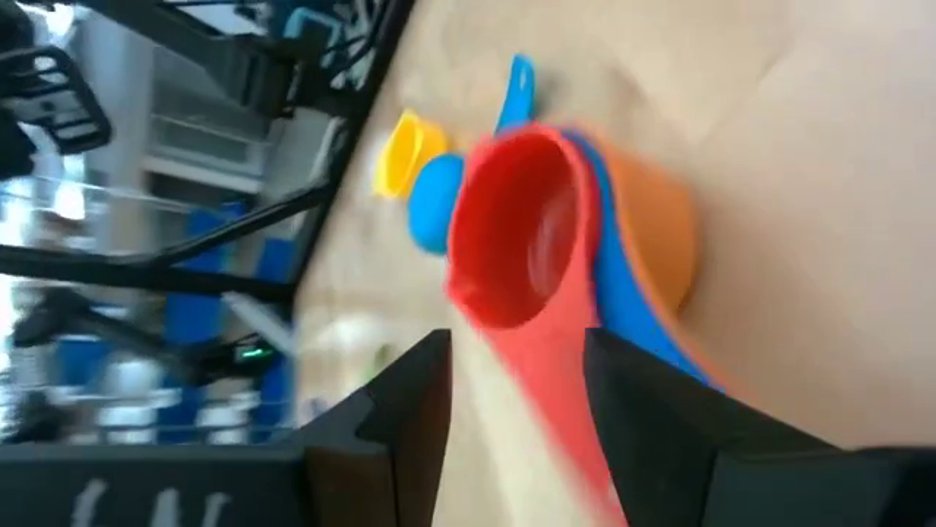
Fingertips: closer than 22 cm to the red measuring cup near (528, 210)? (Y/N)
Answer: Y
